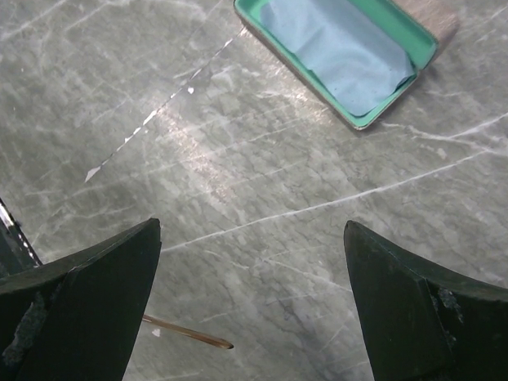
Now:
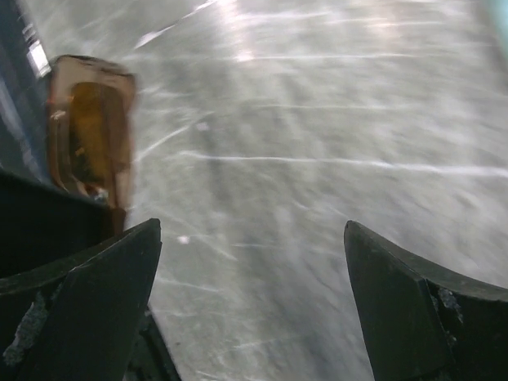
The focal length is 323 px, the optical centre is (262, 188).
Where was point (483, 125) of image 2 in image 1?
[348, 160]
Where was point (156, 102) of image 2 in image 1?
[107, 221]
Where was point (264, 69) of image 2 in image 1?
[183, 170]
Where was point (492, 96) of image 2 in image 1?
[344, 139]
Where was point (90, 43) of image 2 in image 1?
[44, 192]
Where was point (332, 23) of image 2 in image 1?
[221, 125]
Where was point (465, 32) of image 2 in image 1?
[308, 105]
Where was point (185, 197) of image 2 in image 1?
hidden
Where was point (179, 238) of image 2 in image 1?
[152, 333]
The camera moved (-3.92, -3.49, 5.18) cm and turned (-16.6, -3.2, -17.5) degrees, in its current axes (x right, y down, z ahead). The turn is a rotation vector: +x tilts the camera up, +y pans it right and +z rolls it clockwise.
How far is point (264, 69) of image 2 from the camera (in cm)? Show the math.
In image 1: (183, 170)
Lens distortion: small
Without the rotation = (183, 170) rotated by (16.6, 3.2, 17.5) degrees = (221, 52)
Disparity in x = 221 - 264 = -43 px
Pixels from centre = 221 - 262 = -41 px
Depth = (focal length × move right - pixels from centre × move ahead) / disparity = (323 × (-3.92) - (-41) × 5.18) / (-43) = (-1266.16 - (-212.38)) / (-43) = -1053.78 / (-43) = 24.5 cm
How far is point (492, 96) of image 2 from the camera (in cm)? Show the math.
In image 1: (344, 139)
Lens distortion: small
Without the rotation = (344, 139) rotated by (16.6, 3.2, 17.5) degrees = (398, 70)
Disparity in x = 398 - 492 = -94 px
Pixels from centre = 398 - 262 = 136 px
Depth = (focal length × move right - pixels from centre × move ahead) / disparity = (323 × (-3.92) - 136 × 5.18) / (-94) = (-1266.16 - 704.48) / (-94) = -1970.64 / (-94) = 21.0 cm
